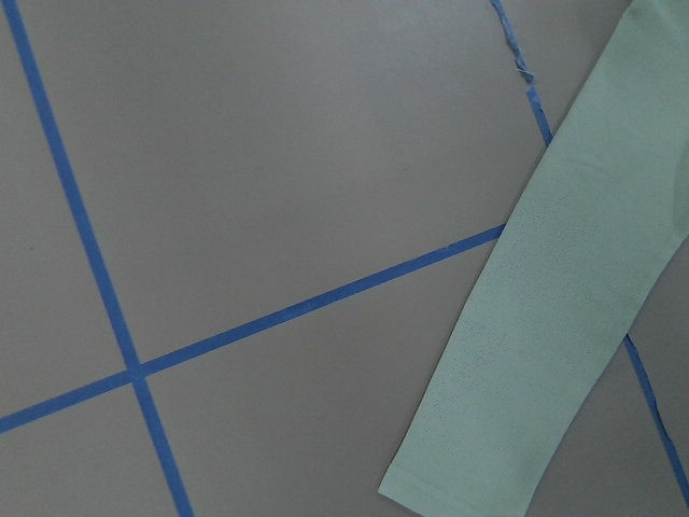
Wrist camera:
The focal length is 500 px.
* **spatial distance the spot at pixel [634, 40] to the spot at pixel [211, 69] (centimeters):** 40.2
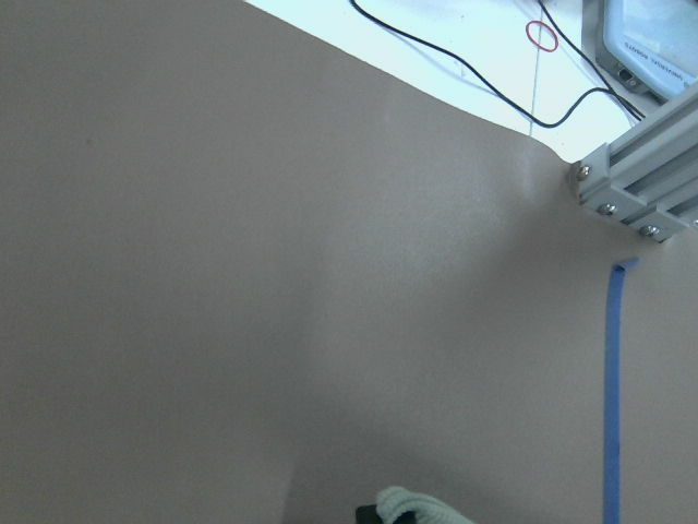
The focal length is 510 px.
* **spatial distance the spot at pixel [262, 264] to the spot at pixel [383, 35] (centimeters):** 32.7
